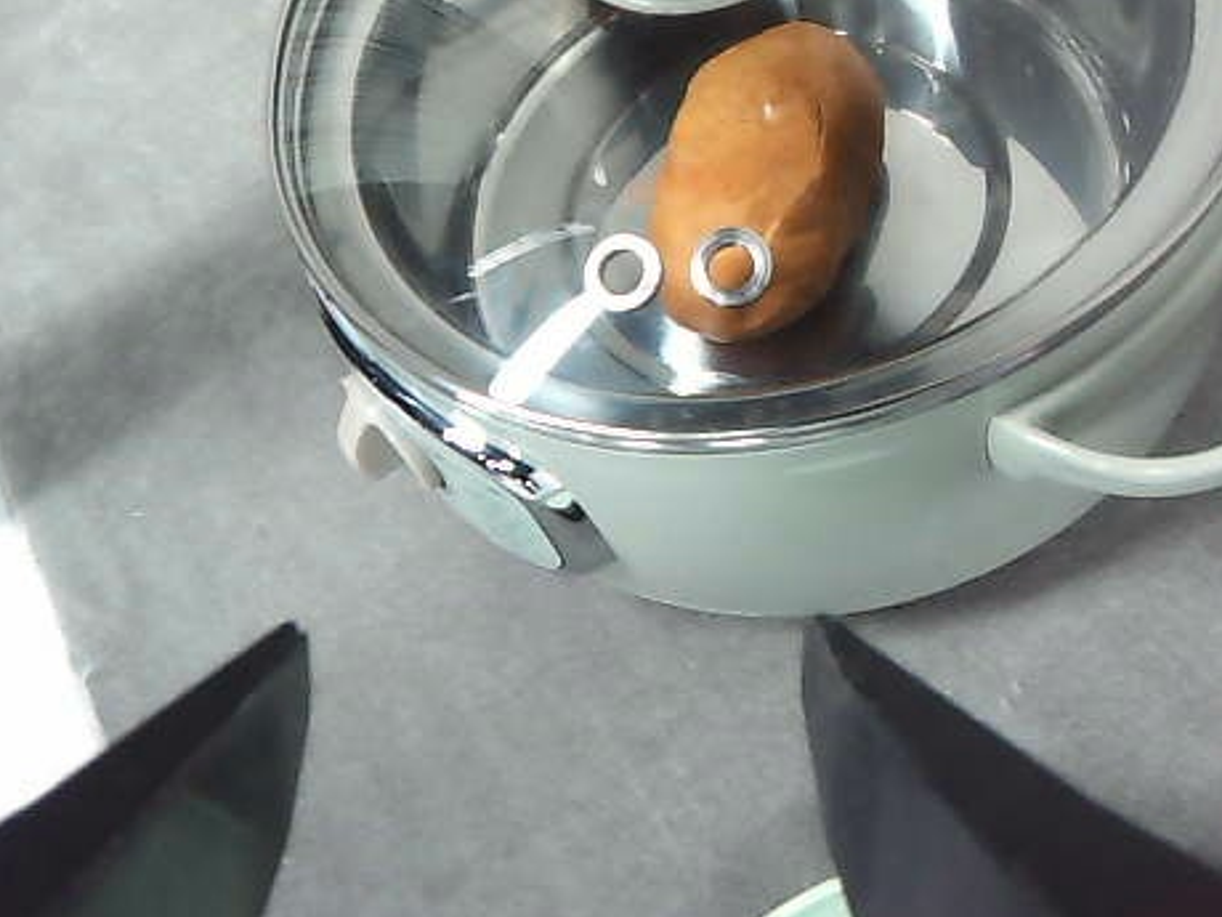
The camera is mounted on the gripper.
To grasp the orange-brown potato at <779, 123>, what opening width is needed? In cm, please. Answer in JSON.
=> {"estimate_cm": 6}
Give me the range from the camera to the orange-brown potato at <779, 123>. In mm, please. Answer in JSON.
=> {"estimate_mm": 308}
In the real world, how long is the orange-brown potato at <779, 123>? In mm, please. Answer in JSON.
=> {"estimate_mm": 91}
